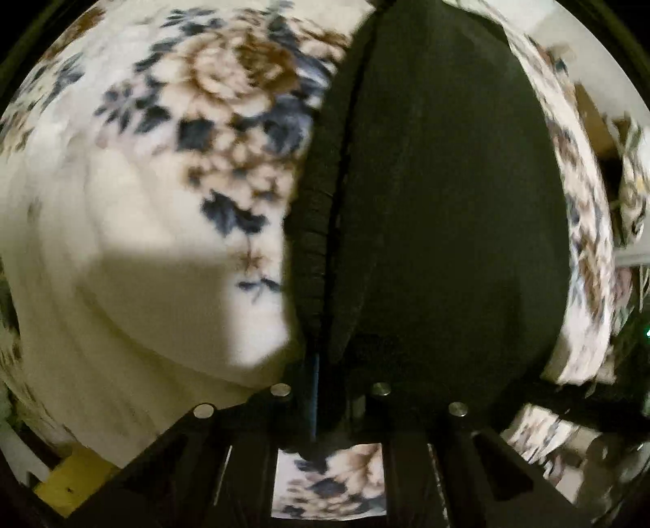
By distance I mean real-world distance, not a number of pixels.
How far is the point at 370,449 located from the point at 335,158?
0.542ft

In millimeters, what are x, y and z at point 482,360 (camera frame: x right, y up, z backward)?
(110, -61, -146)

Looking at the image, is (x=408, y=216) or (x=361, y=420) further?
(x=408, y=216)

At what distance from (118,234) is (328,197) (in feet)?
0.331

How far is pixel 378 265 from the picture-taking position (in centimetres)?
12.1

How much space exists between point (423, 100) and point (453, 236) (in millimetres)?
88

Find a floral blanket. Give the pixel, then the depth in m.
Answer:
(142, 243), 0.087 m

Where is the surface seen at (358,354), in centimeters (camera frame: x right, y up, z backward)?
(1.4, -3.8, -11.5)

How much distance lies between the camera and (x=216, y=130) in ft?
0.319

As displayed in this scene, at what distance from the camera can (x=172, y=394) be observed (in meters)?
0.087

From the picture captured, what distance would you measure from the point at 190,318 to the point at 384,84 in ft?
0.527

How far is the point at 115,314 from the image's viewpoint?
80mm

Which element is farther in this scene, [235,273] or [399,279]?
[399,279]

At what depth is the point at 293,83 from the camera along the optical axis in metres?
0.107

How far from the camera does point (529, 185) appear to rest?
0.455 ft

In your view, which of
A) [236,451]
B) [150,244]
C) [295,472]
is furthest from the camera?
[295,472]

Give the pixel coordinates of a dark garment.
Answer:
[438, 204]

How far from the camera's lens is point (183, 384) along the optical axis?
9.0 cm

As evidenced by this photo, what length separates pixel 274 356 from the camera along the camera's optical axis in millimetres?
105
